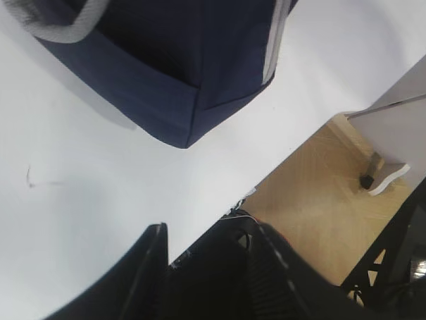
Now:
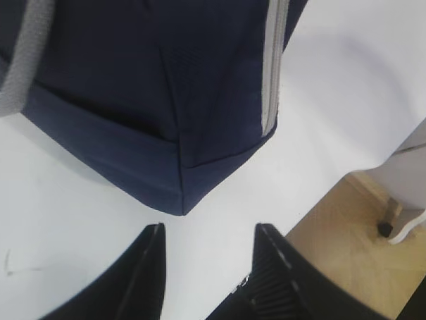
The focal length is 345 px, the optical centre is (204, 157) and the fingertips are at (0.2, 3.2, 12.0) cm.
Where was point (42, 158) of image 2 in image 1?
[53, 85]
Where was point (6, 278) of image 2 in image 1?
[28, 189]
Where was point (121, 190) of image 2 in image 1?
[131, 122]
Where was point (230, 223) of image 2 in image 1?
[225, 158]
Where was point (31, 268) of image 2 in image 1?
[50, 182]
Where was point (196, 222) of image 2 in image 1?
[194, 155]
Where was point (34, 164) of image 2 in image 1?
[46, 89]
